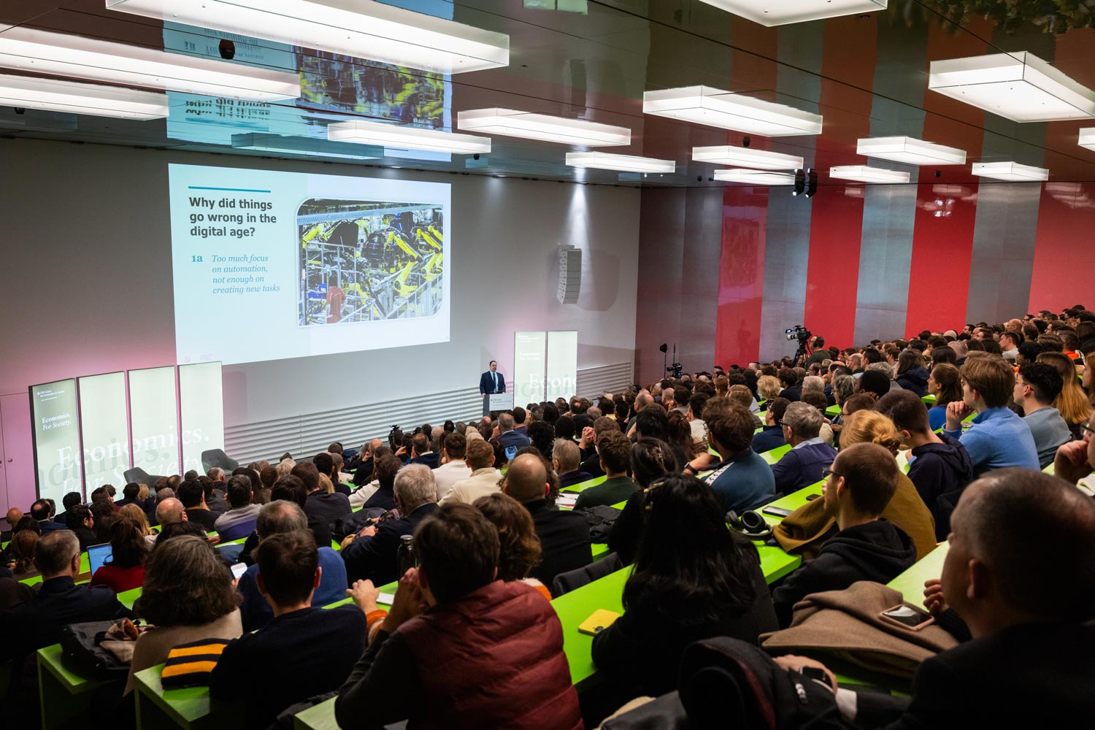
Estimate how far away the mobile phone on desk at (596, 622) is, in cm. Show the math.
Edges: (578, 630), (621, 614)
Real span across the line of sight ≈ 14.5 cm
Span in the image = √((621 - 578)² + (630 - 614)²) = 46 px
Focal length ≈ 790 px
Distance = focal length · real span / span in the image = 790 · 14.5 / 46 = 249.0 cm
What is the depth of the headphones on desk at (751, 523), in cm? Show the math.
Edges: (727, 512), (771, 535)
Real span across the line of sight ≈ 21.3 cm
Span in the image = √((771 - 727)² + (535 - 512)²) = 50 px
Distance = focal length · real span / span in the image = 790 · 21.3 / 50 = 336.5 cm
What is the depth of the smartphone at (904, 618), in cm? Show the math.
Edges: (881, 614), (934, 620)
Real span across the line of sight ≈ 13.6 cm
Span in the image = √((934 - 881)² + (620 - 614)²) = 53 px
Distance = focal length · real span / span in the image = 790 · 13.6 / 53 = 202.7 cm
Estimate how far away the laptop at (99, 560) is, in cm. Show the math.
Edges: (91, 546), (91, 576)
Real span across the line of sight ≈ 18.0 cm
Span in the image = 576 - 546 = 30 px
Distance = focal length · real span / span in the image = 790 · 18.0 / 30 = 474.0 cm
